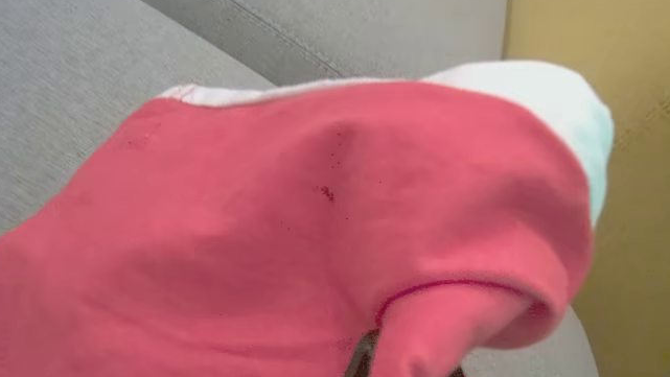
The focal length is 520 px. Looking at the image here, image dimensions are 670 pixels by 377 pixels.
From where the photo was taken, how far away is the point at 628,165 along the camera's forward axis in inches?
15.96

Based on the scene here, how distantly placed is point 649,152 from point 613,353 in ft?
0.751

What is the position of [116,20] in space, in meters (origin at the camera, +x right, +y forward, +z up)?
(-0.123, 0.334, 0.093)

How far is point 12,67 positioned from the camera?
260 mm

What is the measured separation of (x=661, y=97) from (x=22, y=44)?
16.25 inches

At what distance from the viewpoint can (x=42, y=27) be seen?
0.292m

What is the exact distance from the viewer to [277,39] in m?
0.473

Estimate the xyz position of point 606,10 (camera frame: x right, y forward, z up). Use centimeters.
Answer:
(29.0, 56.7, 18.9)

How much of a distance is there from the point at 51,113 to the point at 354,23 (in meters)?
0.329

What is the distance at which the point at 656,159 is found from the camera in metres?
0.390

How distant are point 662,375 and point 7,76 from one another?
0.604 m

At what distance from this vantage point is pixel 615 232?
1.390 ft

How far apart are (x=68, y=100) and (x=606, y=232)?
1.310 ft

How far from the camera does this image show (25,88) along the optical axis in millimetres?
254

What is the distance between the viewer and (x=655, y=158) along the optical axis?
390mm

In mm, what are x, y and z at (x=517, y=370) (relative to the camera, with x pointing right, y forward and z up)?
(113, 296, -111)

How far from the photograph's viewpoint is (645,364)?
1.618ft
